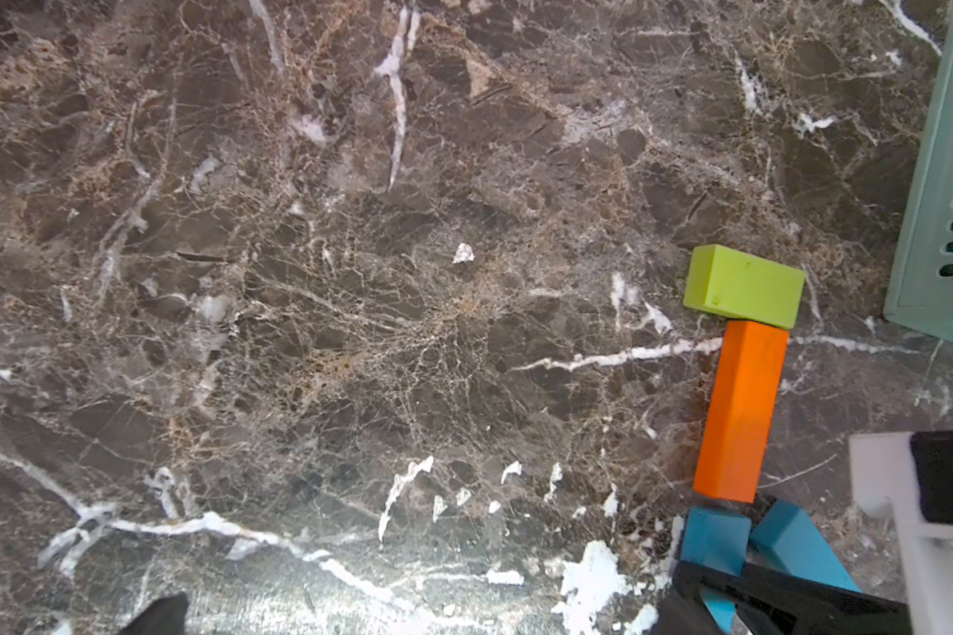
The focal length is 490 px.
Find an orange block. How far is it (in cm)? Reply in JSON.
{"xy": [753, 344], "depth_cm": 25.6}
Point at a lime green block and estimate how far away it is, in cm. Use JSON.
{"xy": [738, 286], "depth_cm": 25.1}
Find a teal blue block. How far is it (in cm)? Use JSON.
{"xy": [787, 540], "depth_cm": 27.0}
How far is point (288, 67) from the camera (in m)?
0.20
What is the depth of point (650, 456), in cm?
26.3
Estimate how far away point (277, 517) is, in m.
0.21
